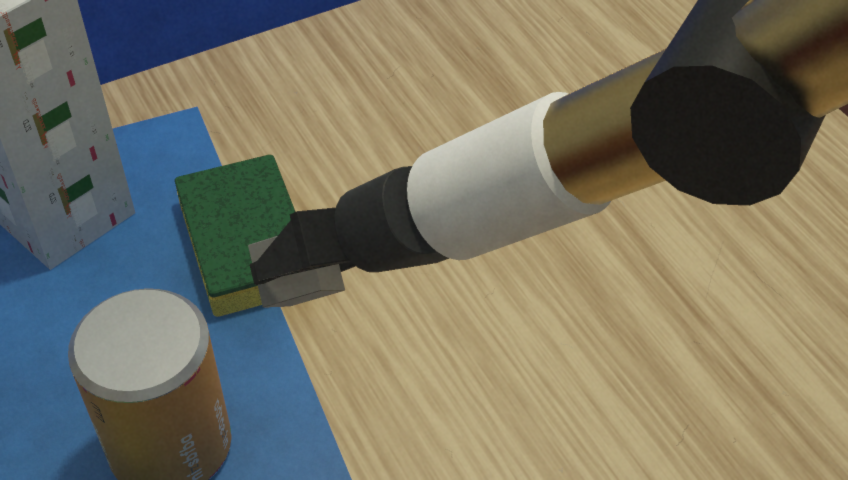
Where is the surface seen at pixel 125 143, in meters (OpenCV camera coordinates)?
(-0.225, -0.073, 0.854)

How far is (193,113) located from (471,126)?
215 mm

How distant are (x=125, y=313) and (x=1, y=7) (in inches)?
7.37

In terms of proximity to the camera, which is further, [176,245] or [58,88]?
[176,245]

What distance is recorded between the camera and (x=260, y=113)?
878 mm

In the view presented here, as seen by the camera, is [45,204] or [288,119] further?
[288,119]

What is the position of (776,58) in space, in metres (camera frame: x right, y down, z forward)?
(0.103, -0.053, 0.332)

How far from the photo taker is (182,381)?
589 millimetres

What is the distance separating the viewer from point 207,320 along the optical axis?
747 mm

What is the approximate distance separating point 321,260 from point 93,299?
34.6 cm

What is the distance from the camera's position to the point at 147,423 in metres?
0.60

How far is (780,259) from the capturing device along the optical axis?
30.98 inches

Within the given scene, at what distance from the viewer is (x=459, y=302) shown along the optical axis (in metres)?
0.76

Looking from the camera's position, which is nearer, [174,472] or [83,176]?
[174,472]

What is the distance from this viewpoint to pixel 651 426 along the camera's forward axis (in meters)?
0.70

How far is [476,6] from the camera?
967 mm

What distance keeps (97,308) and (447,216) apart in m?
0.26
